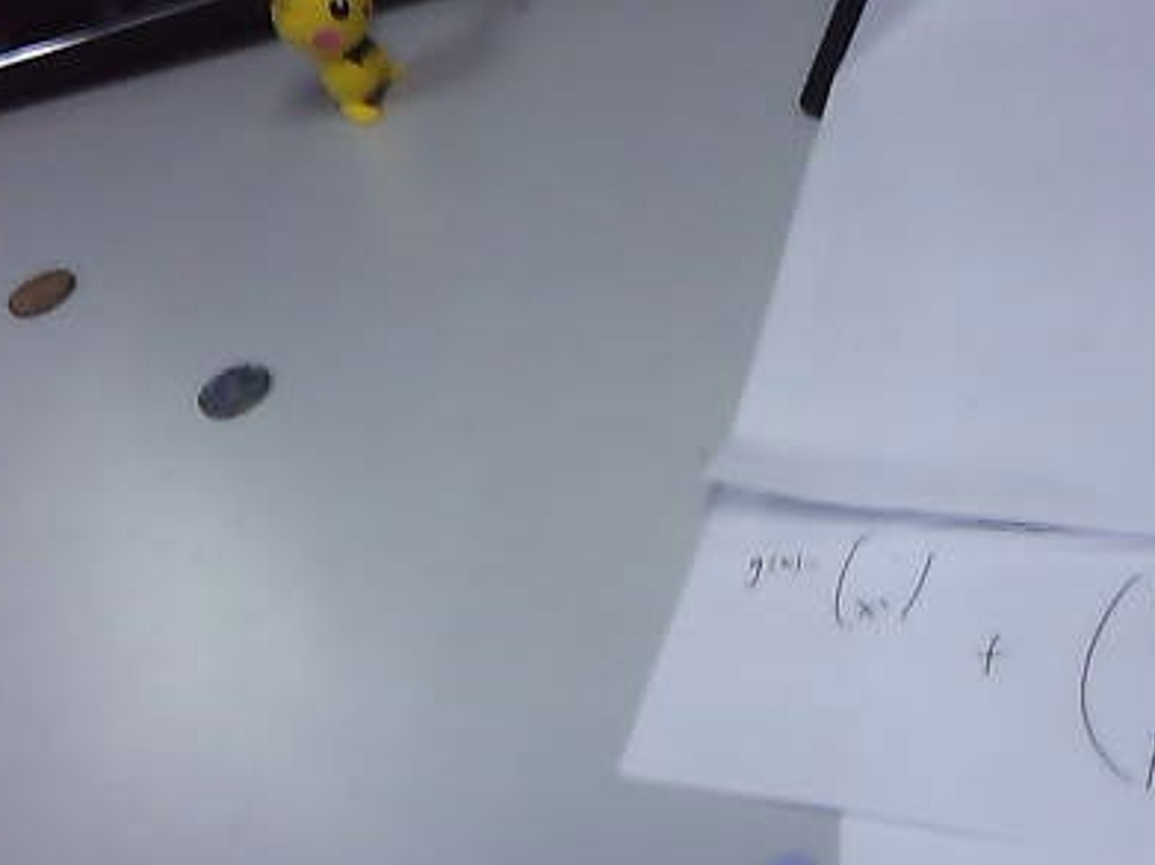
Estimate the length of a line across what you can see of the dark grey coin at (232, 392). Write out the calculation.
Actual span ≈ 2.0 cm
Edges: (199, 409), (271, 373)
Span in pixels = √((271 - 199)² + (409 - 373)²) = 80 px
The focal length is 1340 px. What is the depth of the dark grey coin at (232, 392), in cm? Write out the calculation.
Distance from the camera = focal length × actual span / span in pixels = 1340 × 2.0 / 80 = 33.5 cm
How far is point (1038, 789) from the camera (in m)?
0.211
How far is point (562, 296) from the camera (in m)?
0.335
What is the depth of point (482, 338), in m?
0.332
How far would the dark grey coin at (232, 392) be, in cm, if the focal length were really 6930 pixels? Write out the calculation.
Distance from the camera = focal length × actual span / span in pixels = 6930 × 2.0 / 80 = 173.2 cm
